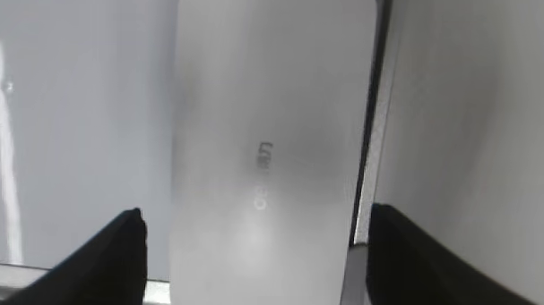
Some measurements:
End effector frame, image vertical: up or down toward the eraser located at (271, 144)? Tell me briefly.
Nudge it up.
Quick one: lateral offset from the jaws to the eraser located at (271, 144)? No need to be exact. Tell me briefly.
6 mm right, more or less.
